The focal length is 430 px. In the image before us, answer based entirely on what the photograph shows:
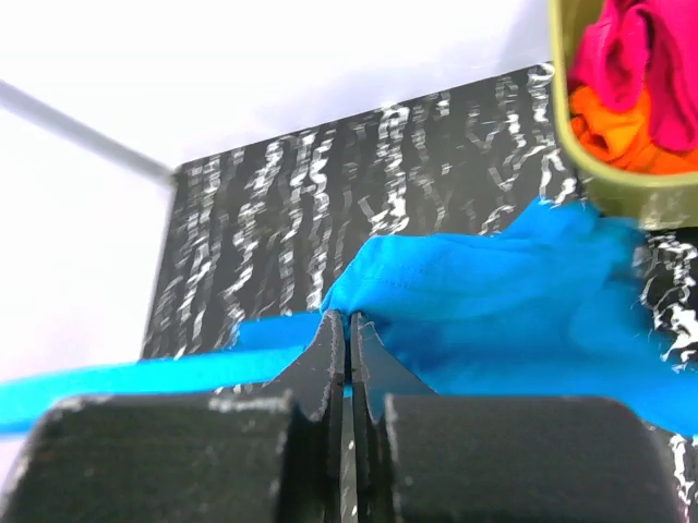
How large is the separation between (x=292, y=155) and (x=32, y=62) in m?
0.407

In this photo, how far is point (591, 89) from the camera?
0.376 meters

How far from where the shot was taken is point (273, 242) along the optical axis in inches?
28.39

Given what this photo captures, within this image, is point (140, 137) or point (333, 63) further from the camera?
point (140, 137)

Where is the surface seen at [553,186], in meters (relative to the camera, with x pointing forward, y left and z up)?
(0.516, -0.243, 0.096)

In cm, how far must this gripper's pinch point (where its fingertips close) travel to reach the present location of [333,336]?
3.1

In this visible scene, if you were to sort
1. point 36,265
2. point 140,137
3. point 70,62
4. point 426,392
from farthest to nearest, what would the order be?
point 140,137 → point 36,265 → point 70,62 → point 426,392

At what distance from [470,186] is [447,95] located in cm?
15.8

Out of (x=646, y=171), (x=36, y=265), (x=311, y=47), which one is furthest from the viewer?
(x=36, y=265)

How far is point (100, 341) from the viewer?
2.645 ft

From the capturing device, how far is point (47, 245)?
0.736 metres

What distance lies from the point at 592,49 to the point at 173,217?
2.566 ft

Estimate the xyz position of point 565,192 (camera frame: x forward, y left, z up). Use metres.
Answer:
(0.507, -0.253, 0.088)

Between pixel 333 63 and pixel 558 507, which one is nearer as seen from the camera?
pixel 558 507

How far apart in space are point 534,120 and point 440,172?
0.449 ft

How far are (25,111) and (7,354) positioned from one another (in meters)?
0.404

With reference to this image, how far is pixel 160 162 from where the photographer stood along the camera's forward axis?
0.921 metres

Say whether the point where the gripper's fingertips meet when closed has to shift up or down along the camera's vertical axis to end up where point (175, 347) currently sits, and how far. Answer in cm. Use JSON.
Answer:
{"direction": "down", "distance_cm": 12.8}

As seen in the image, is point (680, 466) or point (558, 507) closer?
point (558, 507)

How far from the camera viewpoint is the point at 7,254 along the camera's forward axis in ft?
2.247

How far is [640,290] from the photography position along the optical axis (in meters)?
0.442

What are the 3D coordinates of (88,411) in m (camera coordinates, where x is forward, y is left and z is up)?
(0.033, 0.021, -0.011)

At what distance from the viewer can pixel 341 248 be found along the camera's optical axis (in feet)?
2.122

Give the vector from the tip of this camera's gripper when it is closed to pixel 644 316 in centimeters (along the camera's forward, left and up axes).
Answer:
(28.5, -30.0, -3.2)

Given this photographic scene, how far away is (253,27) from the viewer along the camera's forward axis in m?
0.543

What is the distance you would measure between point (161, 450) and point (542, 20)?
61.3 centimetres

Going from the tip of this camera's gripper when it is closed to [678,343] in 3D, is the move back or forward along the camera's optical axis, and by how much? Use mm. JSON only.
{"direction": "forward", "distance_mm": 264}
